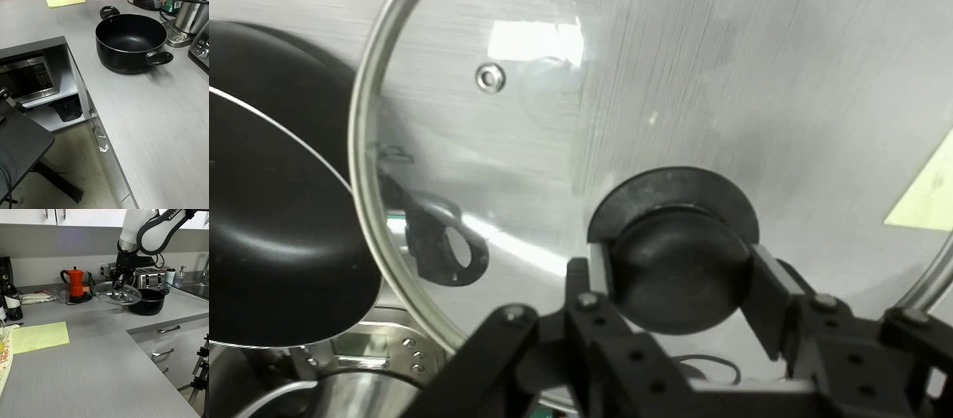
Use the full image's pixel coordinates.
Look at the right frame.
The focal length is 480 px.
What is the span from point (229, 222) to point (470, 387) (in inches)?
17.52

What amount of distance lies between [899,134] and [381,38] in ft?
1.316

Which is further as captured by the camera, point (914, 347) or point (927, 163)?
point (927, 163)

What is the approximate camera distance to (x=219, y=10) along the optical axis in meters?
0.337

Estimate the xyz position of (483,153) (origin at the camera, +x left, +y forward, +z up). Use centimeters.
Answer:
(8.2, 40.7, 4.7)

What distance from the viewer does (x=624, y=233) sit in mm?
162

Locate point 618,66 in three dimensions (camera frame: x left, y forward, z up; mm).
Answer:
(-29, 364, 107)

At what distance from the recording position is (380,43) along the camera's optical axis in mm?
186

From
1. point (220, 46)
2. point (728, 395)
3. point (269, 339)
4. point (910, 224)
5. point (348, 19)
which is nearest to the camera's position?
point (728, 395)

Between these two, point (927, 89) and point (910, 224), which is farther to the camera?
point (910, 224)

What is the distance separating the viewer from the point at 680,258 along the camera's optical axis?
15.3cm

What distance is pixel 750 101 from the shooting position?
0.382 meters

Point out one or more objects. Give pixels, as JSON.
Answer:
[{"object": "glass lid", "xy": [675, 127]}]

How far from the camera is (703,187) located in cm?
16.7

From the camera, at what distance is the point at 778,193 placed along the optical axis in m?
0.435

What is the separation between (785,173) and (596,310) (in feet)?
1.160

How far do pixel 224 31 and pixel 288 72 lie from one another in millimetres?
45

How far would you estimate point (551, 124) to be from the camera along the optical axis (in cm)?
39.3
